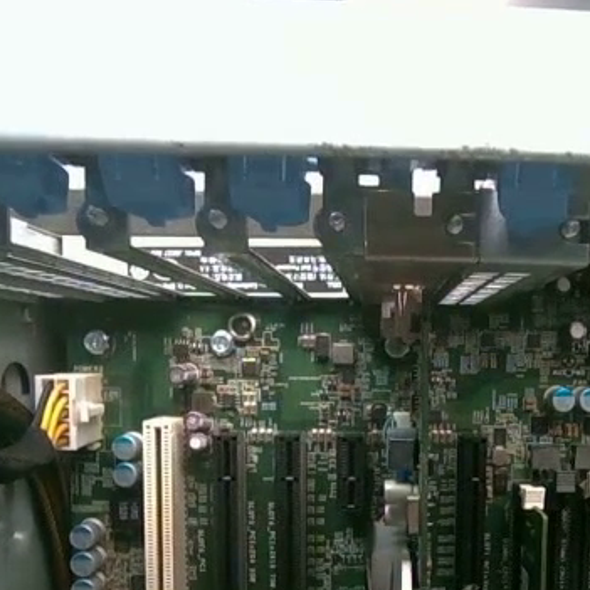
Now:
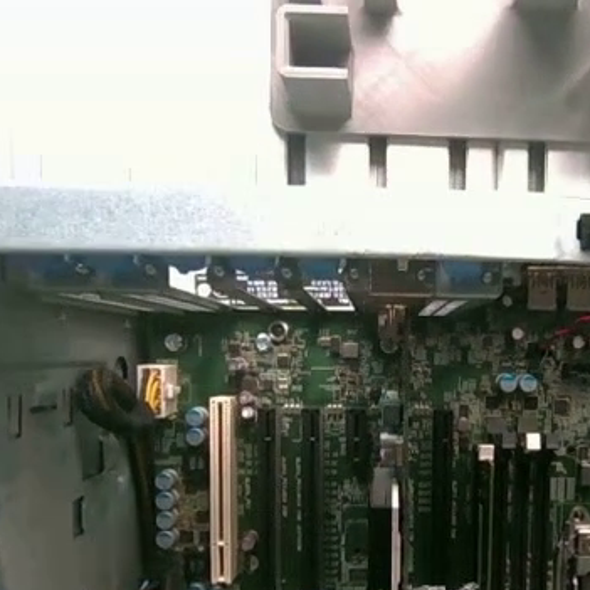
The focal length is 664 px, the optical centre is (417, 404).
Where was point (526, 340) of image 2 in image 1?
[587, 339]
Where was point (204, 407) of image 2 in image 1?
[138, 433]
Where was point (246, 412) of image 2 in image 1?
[196, 441]
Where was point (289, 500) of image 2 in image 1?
[259, 560]
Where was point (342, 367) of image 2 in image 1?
[331, 377]
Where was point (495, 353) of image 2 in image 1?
[543, 358]
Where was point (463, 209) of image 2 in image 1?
[561, 51]
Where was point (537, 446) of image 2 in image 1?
out of view
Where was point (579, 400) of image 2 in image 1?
out of view
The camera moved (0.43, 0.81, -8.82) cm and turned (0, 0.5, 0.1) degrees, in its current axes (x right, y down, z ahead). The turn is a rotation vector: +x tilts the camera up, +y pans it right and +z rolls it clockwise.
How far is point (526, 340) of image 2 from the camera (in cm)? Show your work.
Match in image 1: (587, 339)
Lens distortion: small
With the camera's turn undone = (587, 339) rotated by (0, -0.5, -0.1) degrees = (581, 339)
Disparity in x = 581 − 526 = 55 px
Pixels from centre = 581 − 417 = 164 px
Depth = (focal length × move right − pixels from centre × move ahead) / disparity = (664 × 0.43 − 164 × (-8.82)) / 55 = (285.52 − (-1446.48)) / 55 = 1732 / 55 = 31.5 cm
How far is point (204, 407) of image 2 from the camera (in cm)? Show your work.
Match in image 1: (138, 433)
Lens distortion: small
With the camera's turn undone = (138, 433) rotated by (0, -0.5, -0.1) degrees = (131, 434)
Disparity in x = 131 − 204 = -73 px
Pixels from centre = 131 − 417 = -286 px
Depth = (focal length × move right − pixels from centre × move ahead) / disparity = (664 × 0.43 − (-286) × (-8.82)) / (-73) = (285.52 − 2522.52) / (-73) = -2237 / (-73) = 30.6 cm
